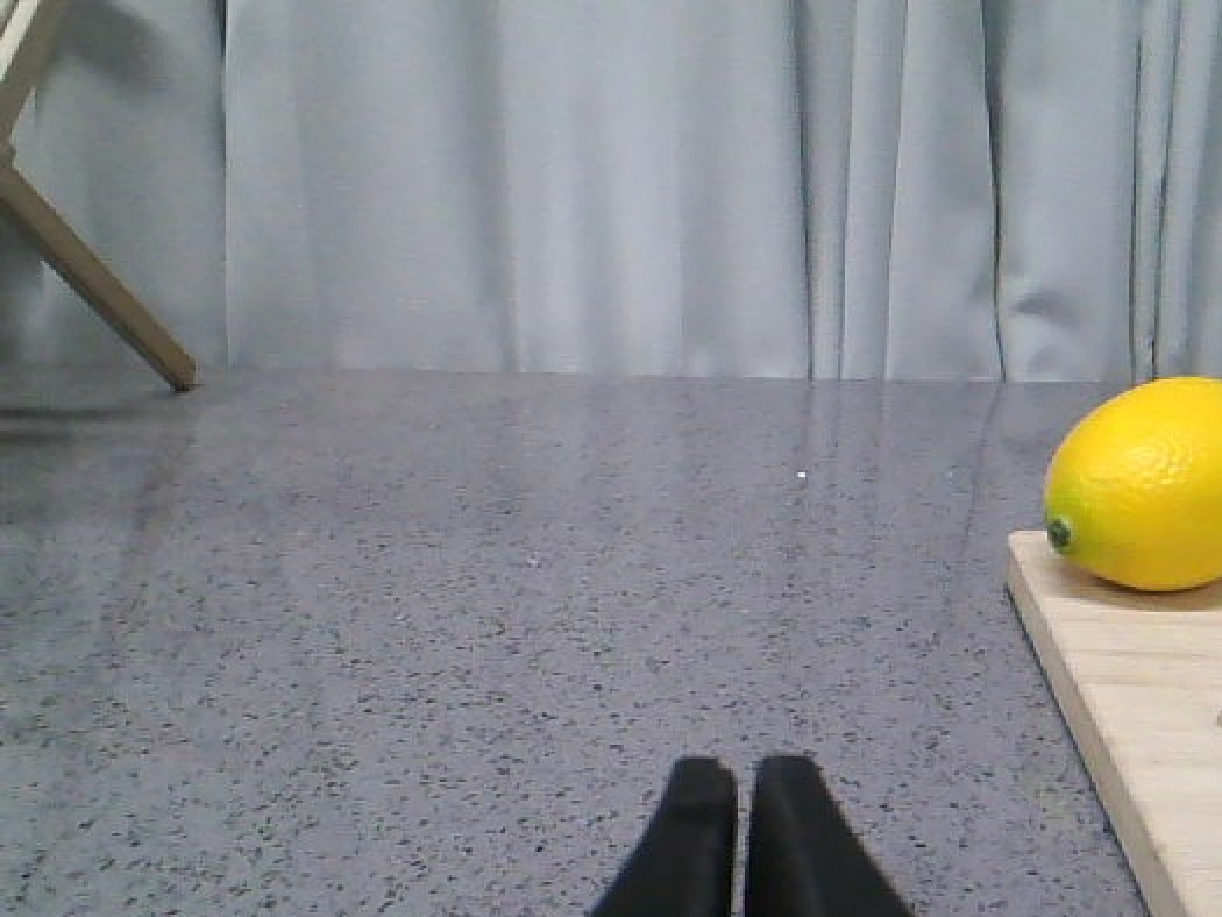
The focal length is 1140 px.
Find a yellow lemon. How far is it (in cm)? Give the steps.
Pixel: (1171, 482)
Opposite edges: (1173, 378), (1173, 587)
Apparent size = 587 - 378 = 209 px
Physical size ≈ 6.8 cm
Depth = focal length · physical size / apparent size = 1140 · 6.8 / 209 = 37.1 cm
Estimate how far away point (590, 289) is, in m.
0.732
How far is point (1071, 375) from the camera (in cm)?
73.7
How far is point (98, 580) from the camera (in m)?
0.419
